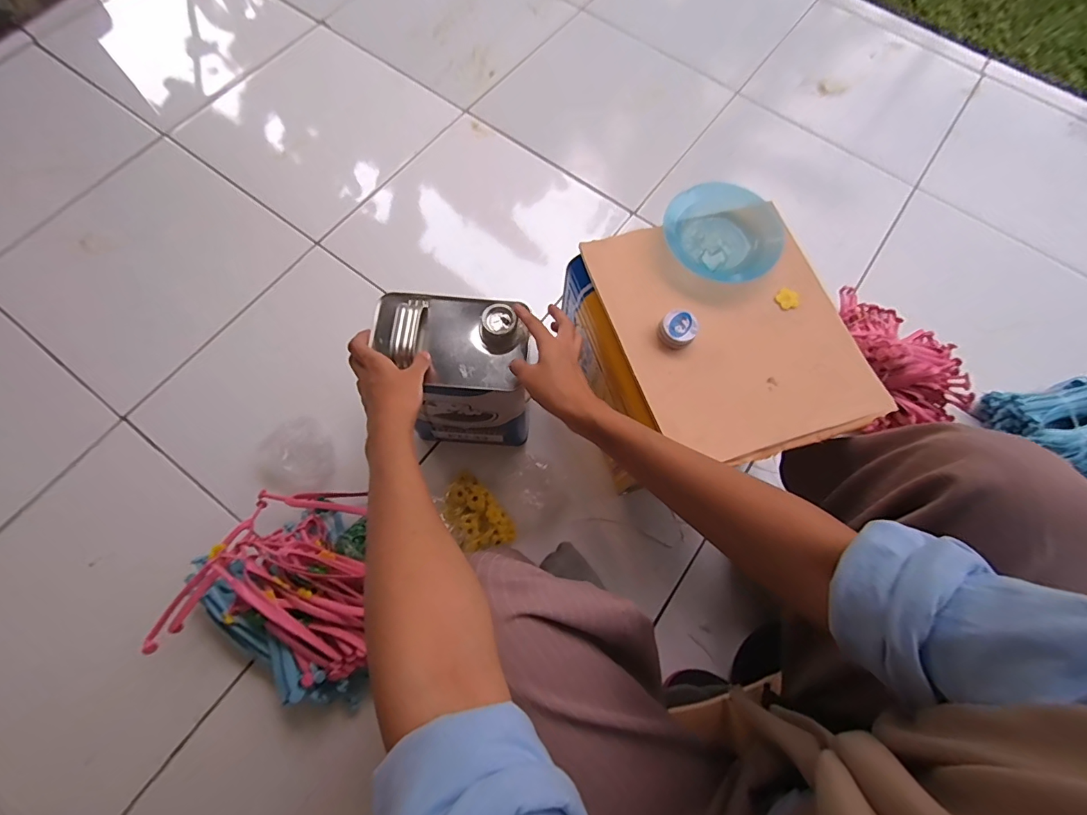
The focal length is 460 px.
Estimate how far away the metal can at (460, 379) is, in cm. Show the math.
Endpoints: (371, 342), (529, 342)
Real size ≈ 20.1 cm
Apparent size = 529 − 371 = 158 px
Distance from the camera = focal length × real size / apparent size = 460 × 20.1 / 158 = 58.5 cm
